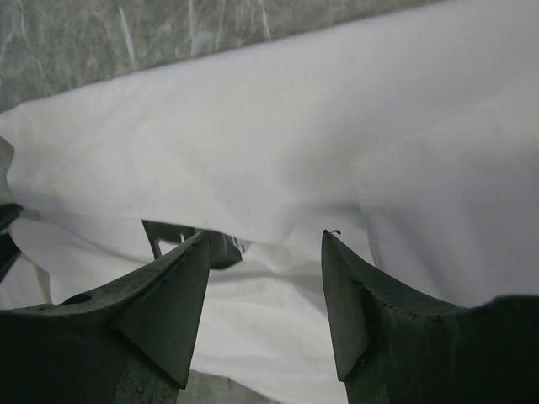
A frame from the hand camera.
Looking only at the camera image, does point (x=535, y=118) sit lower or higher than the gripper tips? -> higher
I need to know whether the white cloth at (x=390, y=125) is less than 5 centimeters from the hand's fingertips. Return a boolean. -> false
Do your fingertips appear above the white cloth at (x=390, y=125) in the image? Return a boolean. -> false
